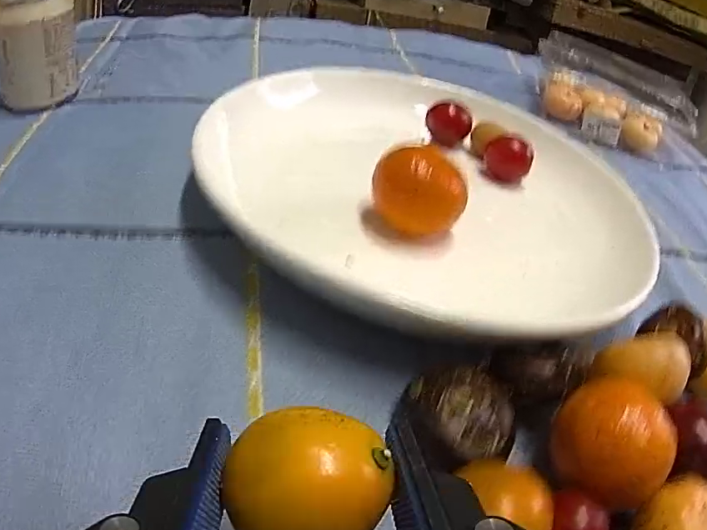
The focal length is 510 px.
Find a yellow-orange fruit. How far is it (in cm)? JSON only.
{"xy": [307, 487], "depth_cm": 9.5}
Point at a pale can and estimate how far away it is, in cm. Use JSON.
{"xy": [36, 49], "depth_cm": 29.6}
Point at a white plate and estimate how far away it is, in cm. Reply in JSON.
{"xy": [307, 203], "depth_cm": 26.0}
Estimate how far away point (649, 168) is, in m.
0.41
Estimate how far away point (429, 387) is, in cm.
17.2
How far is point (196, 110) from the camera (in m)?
0.34
